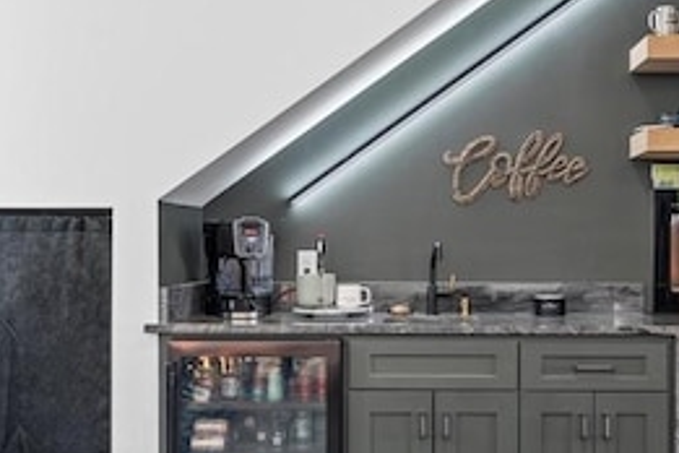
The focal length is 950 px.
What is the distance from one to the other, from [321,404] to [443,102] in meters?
1.51

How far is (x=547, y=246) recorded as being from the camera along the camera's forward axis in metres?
4.25

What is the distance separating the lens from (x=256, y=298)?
4045mm

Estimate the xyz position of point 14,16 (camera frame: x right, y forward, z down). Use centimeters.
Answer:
(-124, 385, -81)

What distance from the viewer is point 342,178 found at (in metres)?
4.35

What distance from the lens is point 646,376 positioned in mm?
3472

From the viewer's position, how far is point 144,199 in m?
3.78

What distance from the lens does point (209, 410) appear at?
12.2ft

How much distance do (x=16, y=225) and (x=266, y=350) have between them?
1076mm

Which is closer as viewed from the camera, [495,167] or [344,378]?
[344,378]

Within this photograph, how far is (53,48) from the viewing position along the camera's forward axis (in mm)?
3833

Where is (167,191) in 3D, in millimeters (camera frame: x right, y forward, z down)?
(-656, 3779, -134)

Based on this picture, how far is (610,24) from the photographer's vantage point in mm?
4238

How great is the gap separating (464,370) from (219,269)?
1157 mm

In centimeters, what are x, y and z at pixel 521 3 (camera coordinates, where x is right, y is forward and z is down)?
(80, 413, -97)

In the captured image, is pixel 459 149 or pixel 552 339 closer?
pixel 552 339

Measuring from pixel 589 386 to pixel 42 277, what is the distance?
212 cm

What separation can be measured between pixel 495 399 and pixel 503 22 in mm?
1685

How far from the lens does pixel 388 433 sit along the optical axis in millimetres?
3577

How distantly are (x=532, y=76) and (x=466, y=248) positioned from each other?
2.73ft
